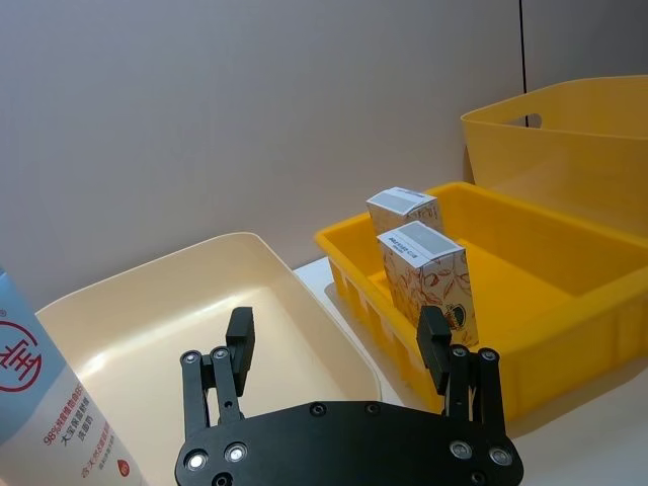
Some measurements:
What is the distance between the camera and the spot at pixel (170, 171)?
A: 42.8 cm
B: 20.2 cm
A: 42.8 cm
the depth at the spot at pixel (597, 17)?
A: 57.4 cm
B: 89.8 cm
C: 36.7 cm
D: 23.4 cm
A: 57.4 cm
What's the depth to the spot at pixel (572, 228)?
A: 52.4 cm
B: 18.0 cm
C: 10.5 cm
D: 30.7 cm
D: 30.7 cm
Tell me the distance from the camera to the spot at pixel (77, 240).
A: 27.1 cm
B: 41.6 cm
B: 41.6 cm
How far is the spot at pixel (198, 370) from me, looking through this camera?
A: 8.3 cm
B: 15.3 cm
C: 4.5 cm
B: 15.3 cm
